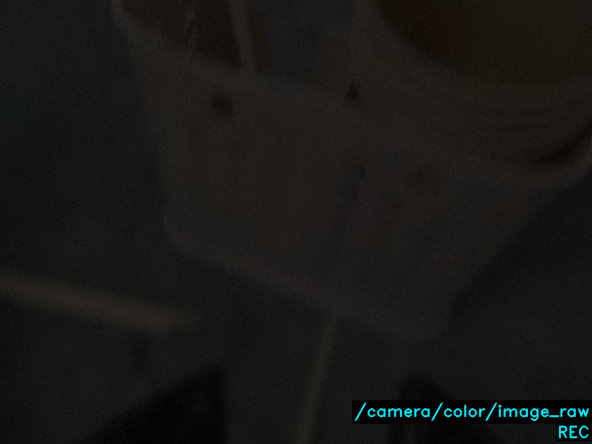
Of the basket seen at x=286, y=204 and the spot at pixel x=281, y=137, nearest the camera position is the spot at pixel x=281, y=137.
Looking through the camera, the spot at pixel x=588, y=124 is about 22 cm away.
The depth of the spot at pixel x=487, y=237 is 25 cm.
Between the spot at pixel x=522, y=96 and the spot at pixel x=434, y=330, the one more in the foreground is the spot at pixel x=522, y=96.
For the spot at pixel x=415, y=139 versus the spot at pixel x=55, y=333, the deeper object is the spot at pixel x=55, y=333.
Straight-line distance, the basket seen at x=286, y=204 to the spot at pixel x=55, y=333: 13 cm.
